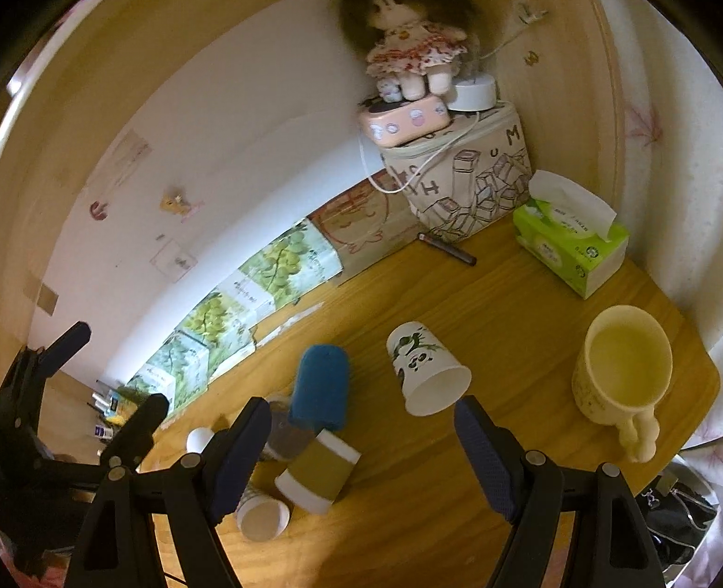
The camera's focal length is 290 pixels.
Find the real distance, not the image one, between the desk at pixel (x=499, y=311) and the spot at pixel (x=234, y=380). I need it in inches. No need to be exact.
around 18 in

In this picture, how far from the camera is the spot at pixel (x=357, y=266)? I need it in inches. No need to be exact.
around 19 in

